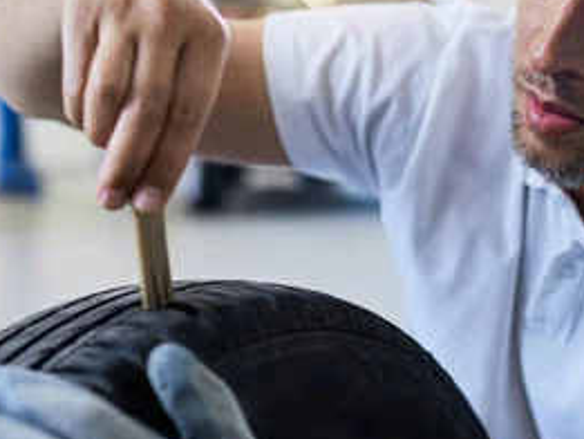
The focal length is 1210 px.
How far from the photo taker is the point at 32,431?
0.63 meters

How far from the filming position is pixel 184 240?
456 centimetres

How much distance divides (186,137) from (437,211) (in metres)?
0.40

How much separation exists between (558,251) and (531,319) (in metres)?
0.07

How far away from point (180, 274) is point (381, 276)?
2.09 feet

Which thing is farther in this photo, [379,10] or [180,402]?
[379,10]

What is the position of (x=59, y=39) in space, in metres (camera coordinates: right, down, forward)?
(-0.20, -0.16, 1.08)

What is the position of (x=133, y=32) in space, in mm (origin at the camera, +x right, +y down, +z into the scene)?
(-111, -131, 873)

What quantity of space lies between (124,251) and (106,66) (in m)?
3.66

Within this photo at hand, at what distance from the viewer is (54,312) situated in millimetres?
892

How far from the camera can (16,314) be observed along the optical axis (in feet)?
10.9

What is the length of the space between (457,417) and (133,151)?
346mm

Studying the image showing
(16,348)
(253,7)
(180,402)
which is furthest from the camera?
(253,7)

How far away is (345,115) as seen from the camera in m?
1.22

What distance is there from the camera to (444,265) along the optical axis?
116cm

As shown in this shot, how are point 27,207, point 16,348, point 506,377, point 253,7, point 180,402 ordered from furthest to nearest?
point 27,207 > point 253,7 > point 506,377 > point 16,348 > point 180,402

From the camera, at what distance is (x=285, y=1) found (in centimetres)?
508

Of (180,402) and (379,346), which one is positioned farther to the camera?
(379,346)

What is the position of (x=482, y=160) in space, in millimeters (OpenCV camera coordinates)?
(184, -58, 1172)

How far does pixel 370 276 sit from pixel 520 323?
2530 mm

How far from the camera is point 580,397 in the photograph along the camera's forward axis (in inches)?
41.8

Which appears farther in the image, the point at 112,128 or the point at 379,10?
the point at 379,10

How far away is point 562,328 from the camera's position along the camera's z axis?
3.59 feet
